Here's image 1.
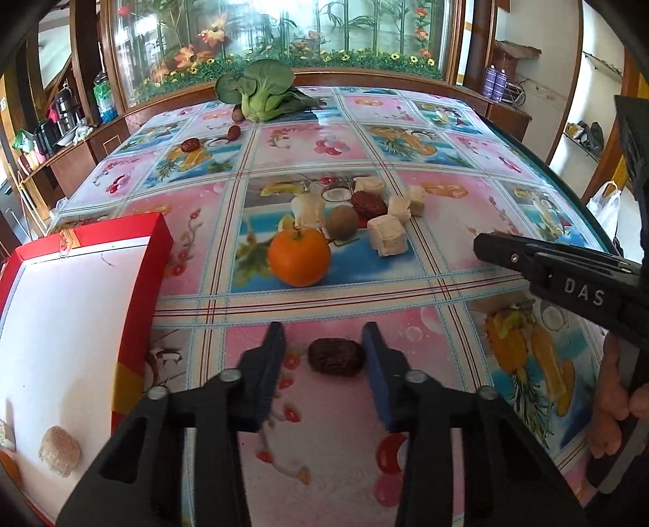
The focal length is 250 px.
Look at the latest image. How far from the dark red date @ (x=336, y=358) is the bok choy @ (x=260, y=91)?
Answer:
0.369 m
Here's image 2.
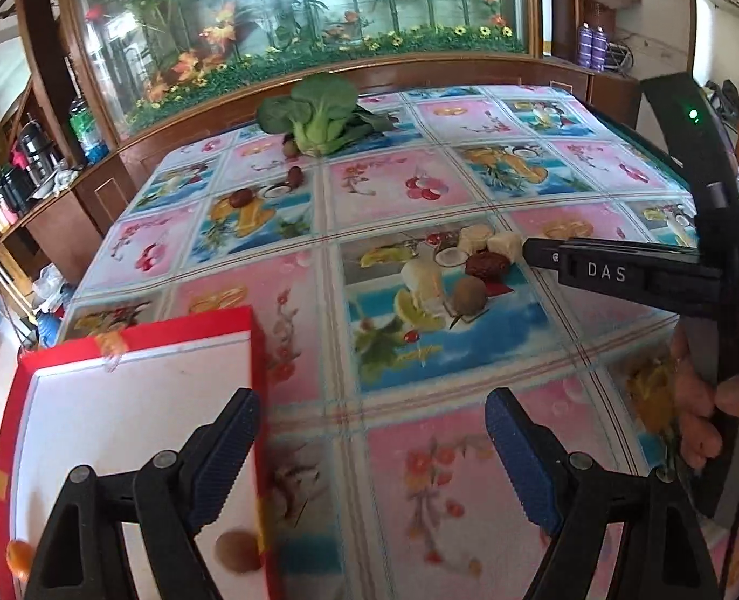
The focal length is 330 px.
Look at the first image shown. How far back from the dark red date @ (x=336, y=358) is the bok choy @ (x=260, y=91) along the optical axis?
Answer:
0.186 m
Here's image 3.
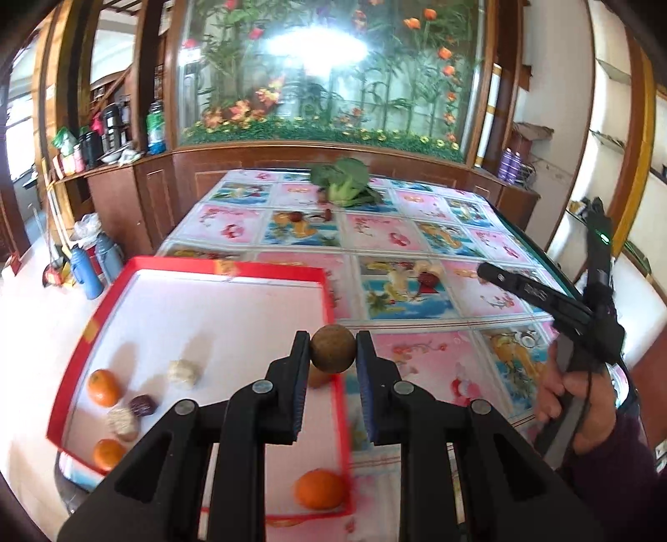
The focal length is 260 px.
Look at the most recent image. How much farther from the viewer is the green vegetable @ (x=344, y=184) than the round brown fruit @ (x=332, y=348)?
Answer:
0.392 m
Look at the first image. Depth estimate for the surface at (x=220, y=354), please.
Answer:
0.120 m
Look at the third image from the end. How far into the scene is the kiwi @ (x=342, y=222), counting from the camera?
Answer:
0.162 m
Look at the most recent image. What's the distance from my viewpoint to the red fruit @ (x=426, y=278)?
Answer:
0.345 m
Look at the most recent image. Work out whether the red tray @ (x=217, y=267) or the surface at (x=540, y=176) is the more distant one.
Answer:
The surface at (x=540, y=176)
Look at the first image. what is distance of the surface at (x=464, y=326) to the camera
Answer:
0.129 m
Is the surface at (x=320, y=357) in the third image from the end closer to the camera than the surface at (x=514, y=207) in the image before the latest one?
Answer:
Yes
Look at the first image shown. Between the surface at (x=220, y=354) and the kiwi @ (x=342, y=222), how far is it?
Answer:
0.110 m
